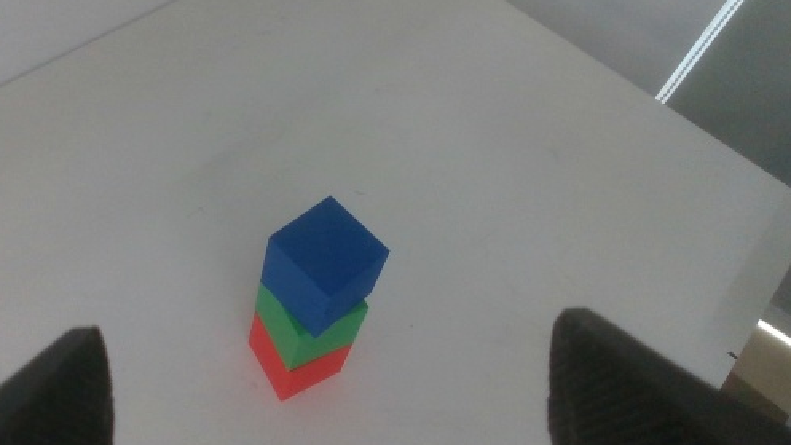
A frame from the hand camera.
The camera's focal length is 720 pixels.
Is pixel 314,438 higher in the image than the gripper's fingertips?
No.
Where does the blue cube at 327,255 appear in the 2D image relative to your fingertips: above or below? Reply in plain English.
The blue cube at 327,255 appears above the fingertips in the 2D image.
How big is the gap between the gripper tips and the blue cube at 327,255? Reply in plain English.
The Euclidean distance from the gripper fingertips to the blue cube at 327,255 is 0.282 meters.
